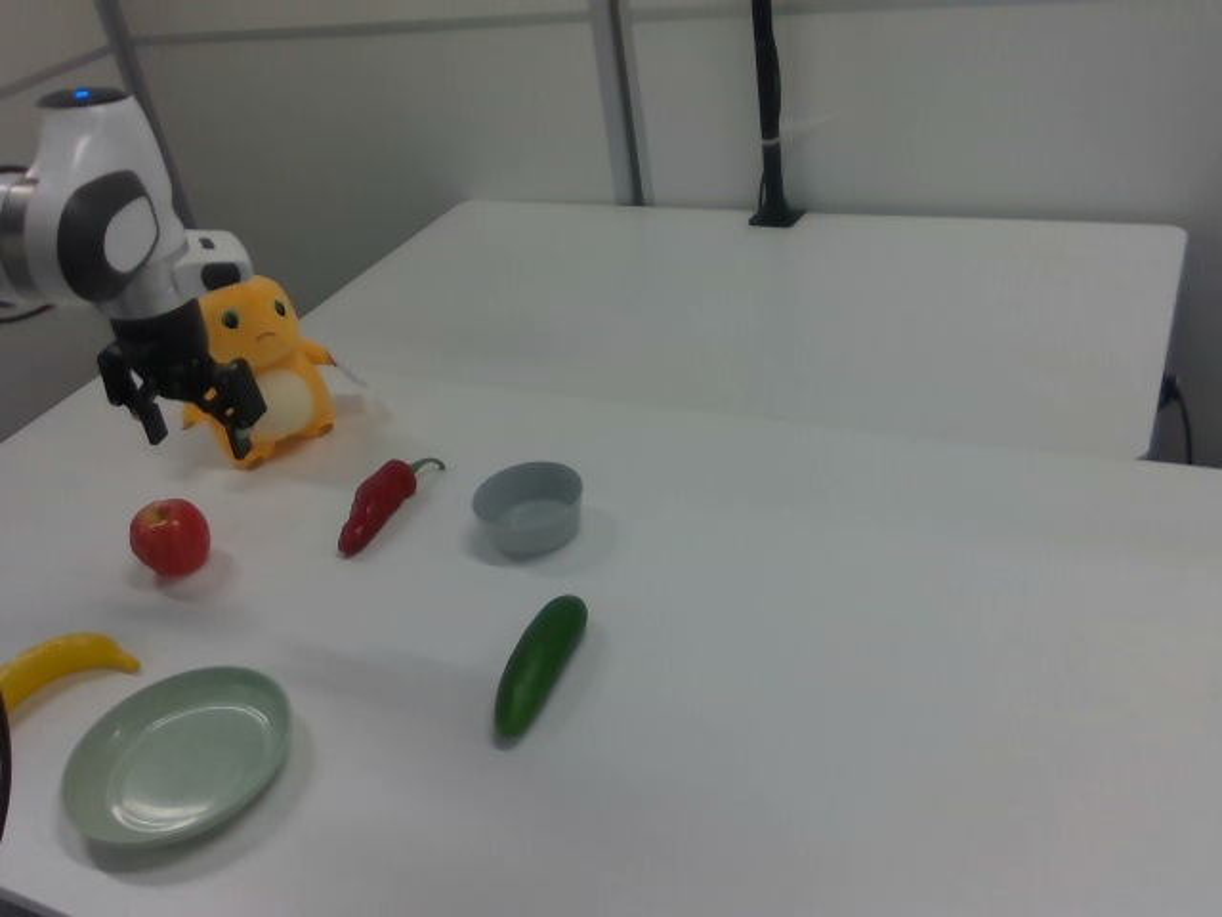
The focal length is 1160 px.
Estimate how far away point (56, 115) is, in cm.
87.2
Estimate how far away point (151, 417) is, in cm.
110.8
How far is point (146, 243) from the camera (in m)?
0.897
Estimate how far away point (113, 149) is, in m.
0.884
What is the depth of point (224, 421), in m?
1.066
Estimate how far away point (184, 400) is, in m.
1.067
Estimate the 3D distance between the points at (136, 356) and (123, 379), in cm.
8.6
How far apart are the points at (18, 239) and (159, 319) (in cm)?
17.2
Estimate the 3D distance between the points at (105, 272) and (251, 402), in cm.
23.1
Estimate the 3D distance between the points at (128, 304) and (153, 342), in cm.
4.4
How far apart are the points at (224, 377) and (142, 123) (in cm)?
22.6
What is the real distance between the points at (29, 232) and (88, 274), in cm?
4.7
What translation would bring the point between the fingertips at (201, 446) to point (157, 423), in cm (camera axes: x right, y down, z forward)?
-4.2, -2.2, 0.0
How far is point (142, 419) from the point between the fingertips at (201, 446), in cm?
5.9
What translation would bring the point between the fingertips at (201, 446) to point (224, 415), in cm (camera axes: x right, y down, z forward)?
4.0, -2.7, -5.5
